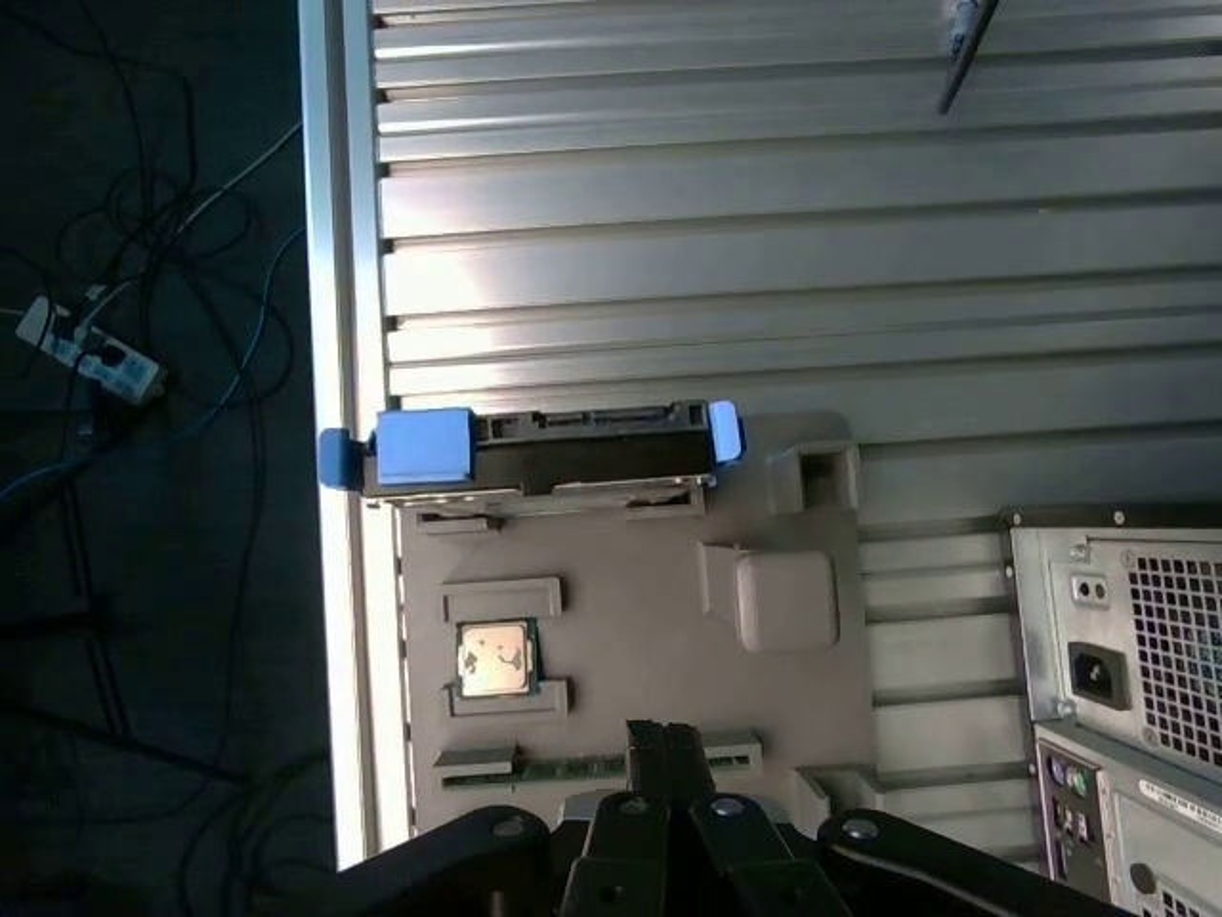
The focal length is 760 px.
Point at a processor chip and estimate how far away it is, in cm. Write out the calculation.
Location: (493, 650)
Opposite edges: (456, 661), (532, 657)
Apparent span = √((532 − 456)² + (661 − 657)²) = 76 px
Physical span ≈ 3.5 cm
Depth = focal length × physical span ÷ apparent span = 760 × 3.5 ÷ 76 = 35.0 cm
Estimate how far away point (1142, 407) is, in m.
0.37
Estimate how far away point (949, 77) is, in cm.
35.9
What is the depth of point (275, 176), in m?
1.20
